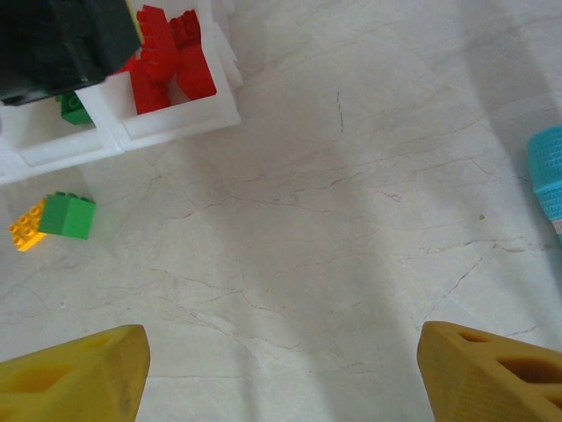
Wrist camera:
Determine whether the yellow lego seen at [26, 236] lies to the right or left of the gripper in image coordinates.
left
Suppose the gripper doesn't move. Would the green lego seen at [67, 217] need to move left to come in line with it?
no
